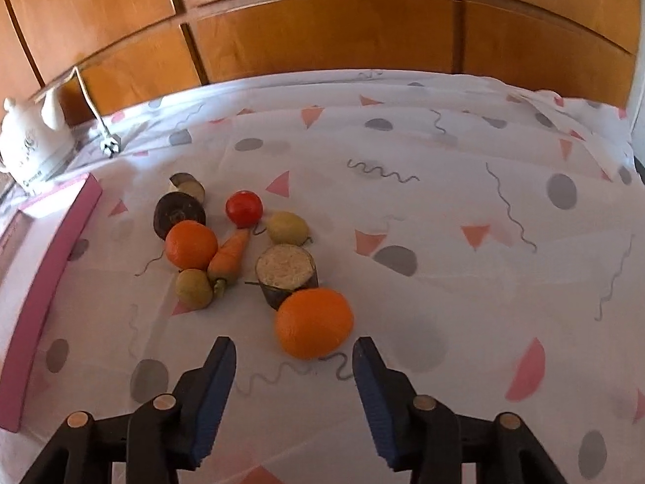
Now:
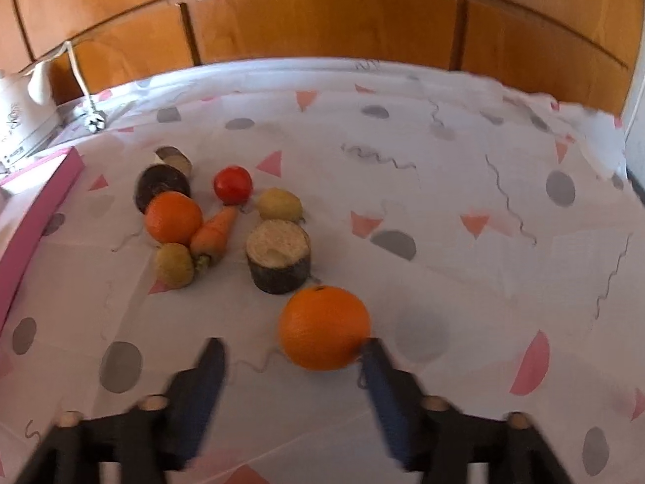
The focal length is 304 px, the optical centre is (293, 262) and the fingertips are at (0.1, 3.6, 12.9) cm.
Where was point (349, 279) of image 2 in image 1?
[353, 297]
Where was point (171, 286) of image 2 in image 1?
[191, 307]
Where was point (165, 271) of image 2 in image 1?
[185, 293]
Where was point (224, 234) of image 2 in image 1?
[237, 257]
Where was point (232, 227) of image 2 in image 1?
[245, 250]
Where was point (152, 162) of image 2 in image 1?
[167, 190]
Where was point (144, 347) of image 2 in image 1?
[170, 364]
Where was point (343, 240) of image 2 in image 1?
[348, 259]
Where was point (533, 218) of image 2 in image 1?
[534, 223]
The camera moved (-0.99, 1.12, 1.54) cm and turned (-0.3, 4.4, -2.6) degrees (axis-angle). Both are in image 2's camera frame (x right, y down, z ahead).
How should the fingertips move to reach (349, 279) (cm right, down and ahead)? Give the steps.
In image 1: (353, 297)
Lens distortion: small
With the camera's turn undone = (353, 297) rotated by (0.3, -4.4, 2.6) degrees = (327, 297)
Disparity in x = 327 - 349 = -22 px
Pixels from centre = 327 - 293 = 34 px
Depth = (focal length × move right - pixels from centre × move ahead) / disparity = (304 × (-0.99) - 34 × 1.54) / (-22) = (-300.96 - 52.36) / (-22) = -353.32 / (-22) = 16.1 cm
Right of the camera = (x - centre x) × depth / focal length = (349 - 293) × 16.1 / 304 = 3.0 cm
Down from the camera = (y - centre y) × depth / focal length = (279 - 262) × 16.1 / 304 = 0.9 cm
From the fingertips = (right, down, depth) - fingertips = (3.0, 0.9, 16.1) - (0.1, 3.6, 12.9) = (2.9, -2.7, 3.2) cm
Is that point where the fingertips would close? no
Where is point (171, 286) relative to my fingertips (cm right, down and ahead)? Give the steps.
In image 1: (191, 307)
Lens distortion: too large to triangulate
Depth by eye ≈ 17.1 cm
Right of the camera ≈ -7.3 cm
Down from the camera ≈ 1.4 cm
From the fingertips = (right, down, depth) - fingertips = (-7.3, 1.4, 17.1) - (0.1, 3.6, 12.9) = (-7.4, -2.2, 4.2) cm
Is that point where the fingertips would close? no
